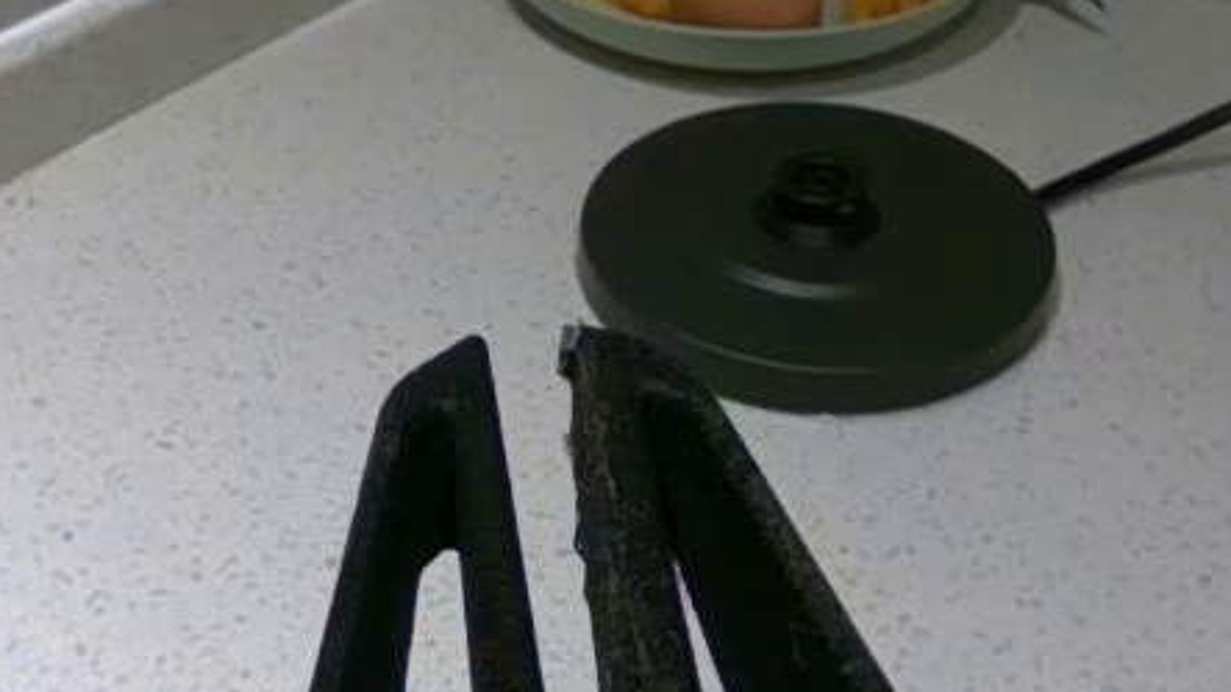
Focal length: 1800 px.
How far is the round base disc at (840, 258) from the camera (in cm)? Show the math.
True size ~ 13.7 cm
Edge pixels: (579, 258), (1054, 258)
Size in pixels = 1054 - 579 = 475 px
Distance from the camera = focal length * true size / size in pixels = 1800 * 13.7 / 475 = 51.9 cm
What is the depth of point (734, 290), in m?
0.513
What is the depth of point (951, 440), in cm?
48.6
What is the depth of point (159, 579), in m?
0.459
